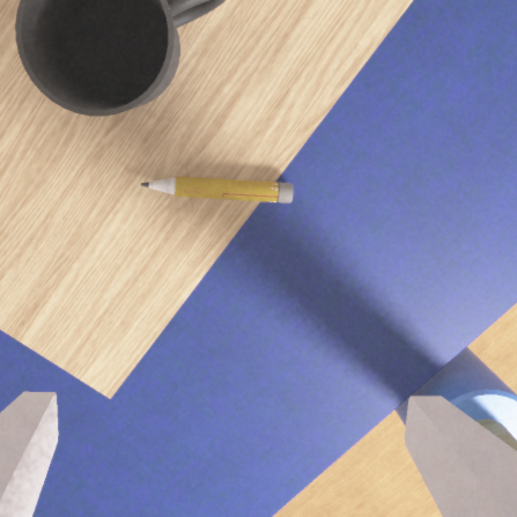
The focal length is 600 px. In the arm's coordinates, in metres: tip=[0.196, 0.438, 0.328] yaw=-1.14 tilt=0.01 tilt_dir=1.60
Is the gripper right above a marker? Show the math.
Marker: at (224, 189)
Going straight down, the gripper lands at: (208, 191)
Error right in the picture ≈ 0.011 m
Error up in the picture ≈ 0.002 m
Picture right, in the arm's axes = (cos(yaw), sin(yaw)) = (cos(-1.14), sin(-1.14)) = (0.418, -0.909)
Picture up, in the arm's axes = (-sin(yaw), cos(yaw)) = (0.909, 0.418)
Move = error right × picture right + error up × picture up = 0.011 × (0.418, -0.909) + 0.002 × (0.909, 0.418) = (0.006, -0.009) m
Goal = tip + move = (0.196, 0.438) + (0.006, -0.009) = (0.202, 0.429) m
Distance to move = √(0.006² + (-0.009)²) = 0.011 m
Lined up (within 0.02 m)? 0.011 < 0.02, so yes
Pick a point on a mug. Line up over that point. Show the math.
Mug: at (105, 34)
Going straight down, the gripper lands at: (208, 191)
Error right in the picture ≈ -0.071 m
Error up in the picture ≈ 0.105 m
Picture right, in the arm's axes = (cos(yaw), sin(yaw)) = (cos(-1.14), sin(-1.14)) = (0.418, -0.909)
Picture up, in the arm's axes = (-sin(yaw), cos(yaw)) = (0.909, 0.418)
Move = error right × picture right + error up × picture up = -0.071 × (0.418, -0.909) + 0.105 × (0.909, 0.418) = (0.066, 0.108) m
Goal = tip + move = (0.196, 0.438) + (0.066, 0.108) = (0.262, 0.546) m
Distance to move = √(0.066² + 0.108²) = 0.127 m
Lined up to begin with (within 0.02 m)? 0.127 ≥ 0.02, so no
